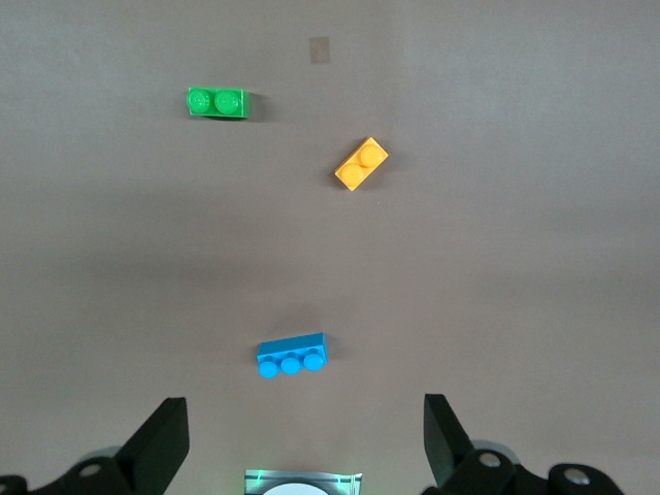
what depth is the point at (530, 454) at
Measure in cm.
66.5 centimetres

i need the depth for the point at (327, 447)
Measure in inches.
26.0 inches

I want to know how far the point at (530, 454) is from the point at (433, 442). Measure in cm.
66.5 centimetres

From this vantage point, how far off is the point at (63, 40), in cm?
47.6 centimetres

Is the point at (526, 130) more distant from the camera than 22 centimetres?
yes

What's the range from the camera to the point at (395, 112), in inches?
19.8 inches

